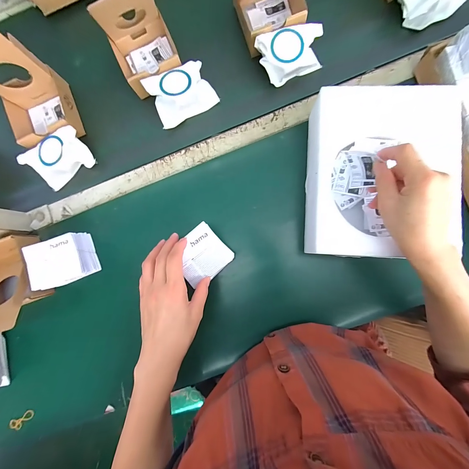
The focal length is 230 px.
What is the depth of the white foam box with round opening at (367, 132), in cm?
35.4
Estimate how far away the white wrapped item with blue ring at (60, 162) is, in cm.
42.1
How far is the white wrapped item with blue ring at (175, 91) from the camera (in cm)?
40.6
